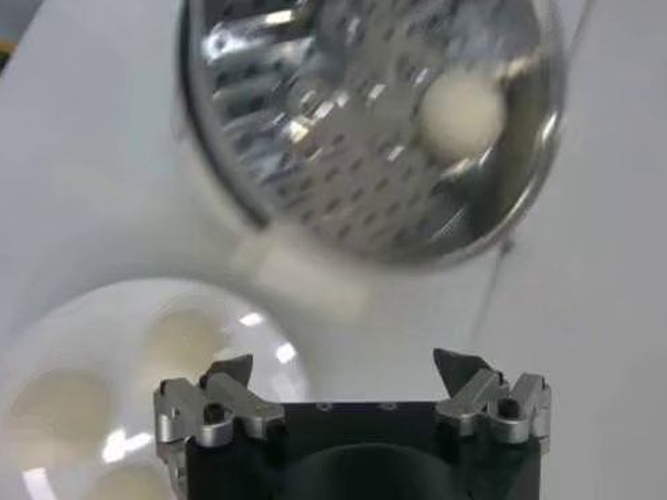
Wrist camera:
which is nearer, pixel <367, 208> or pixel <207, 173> Pixel <207, 173>
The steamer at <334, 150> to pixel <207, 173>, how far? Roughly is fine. ~10 cm
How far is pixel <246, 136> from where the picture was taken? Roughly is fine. ~32 cm
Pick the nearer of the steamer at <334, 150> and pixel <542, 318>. The steamer at <334, 150>
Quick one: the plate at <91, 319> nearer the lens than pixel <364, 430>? No
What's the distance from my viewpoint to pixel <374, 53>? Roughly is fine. ~37 cm
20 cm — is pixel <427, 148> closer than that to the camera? No
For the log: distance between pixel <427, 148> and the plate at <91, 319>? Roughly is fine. ~34 cm
